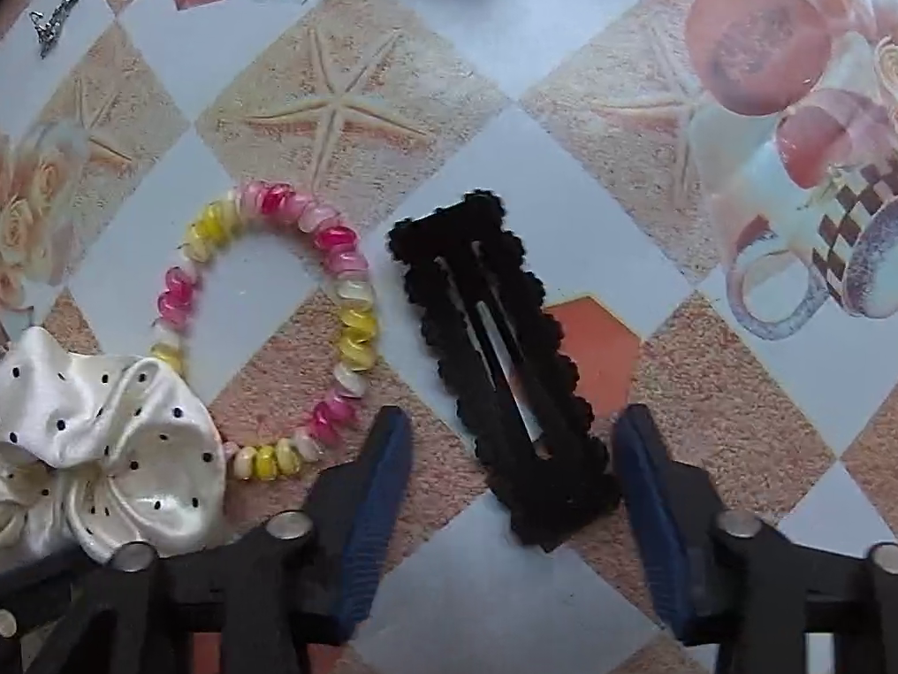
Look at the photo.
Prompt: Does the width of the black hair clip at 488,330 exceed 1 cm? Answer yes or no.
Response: Yes.

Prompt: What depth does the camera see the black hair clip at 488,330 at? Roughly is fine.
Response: 5 in.

